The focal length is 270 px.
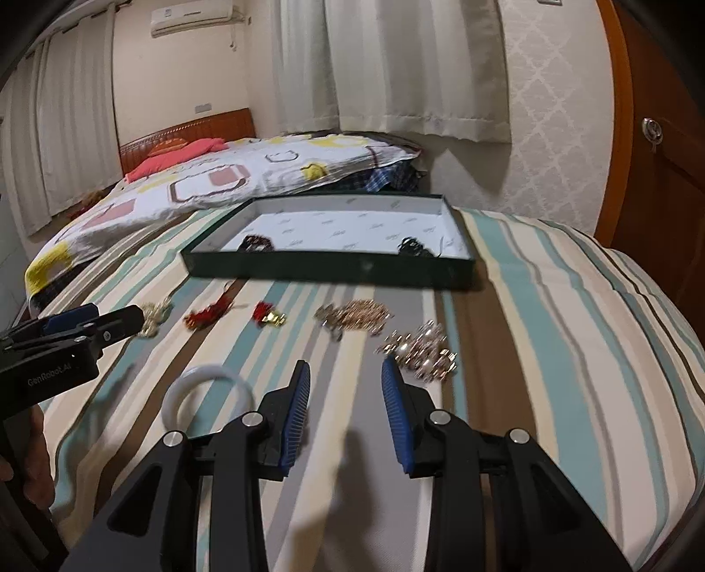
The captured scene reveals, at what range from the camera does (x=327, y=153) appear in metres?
0.848

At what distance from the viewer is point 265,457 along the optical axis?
6.5 centimetres

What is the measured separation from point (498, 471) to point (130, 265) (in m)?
0.511

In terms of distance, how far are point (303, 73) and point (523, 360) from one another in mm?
1574

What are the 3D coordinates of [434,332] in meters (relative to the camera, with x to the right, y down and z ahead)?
(0.062, 0.021, 0.178)

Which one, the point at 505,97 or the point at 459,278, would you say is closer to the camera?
the point at 459,278

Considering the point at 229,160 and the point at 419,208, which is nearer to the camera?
the point at 419,208

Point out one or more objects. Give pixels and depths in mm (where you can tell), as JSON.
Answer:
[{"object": "white bangle", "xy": [204, 392]}, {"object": "dark green box", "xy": [325, 269], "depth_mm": 260}, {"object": "wooden door", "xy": [661, 154]}, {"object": "rose-gold chain", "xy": [357, 317]}]

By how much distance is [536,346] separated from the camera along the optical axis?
180mm

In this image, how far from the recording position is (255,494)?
51 millimetres

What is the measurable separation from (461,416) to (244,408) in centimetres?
14.0

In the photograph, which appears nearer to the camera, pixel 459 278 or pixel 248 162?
pixel 459 278

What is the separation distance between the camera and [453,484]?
5.0cm

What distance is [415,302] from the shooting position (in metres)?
0.238

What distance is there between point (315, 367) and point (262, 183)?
2.316 ft

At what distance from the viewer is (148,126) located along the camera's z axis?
1644 mm

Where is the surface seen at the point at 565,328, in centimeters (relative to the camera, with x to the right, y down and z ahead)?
(21.1, 2.6, 19.1)

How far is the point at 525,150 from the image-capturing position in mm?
591
